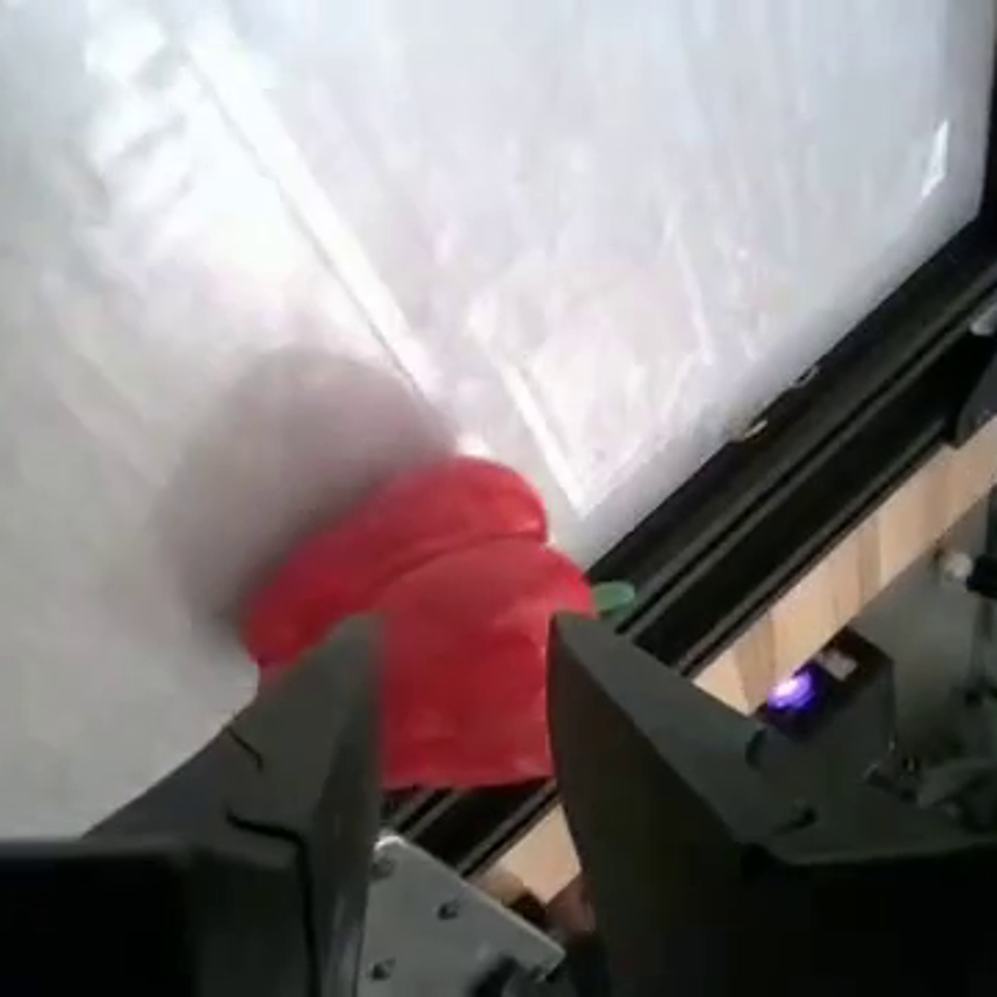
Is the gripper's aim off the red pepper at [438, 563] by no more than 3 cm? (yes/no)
Yes

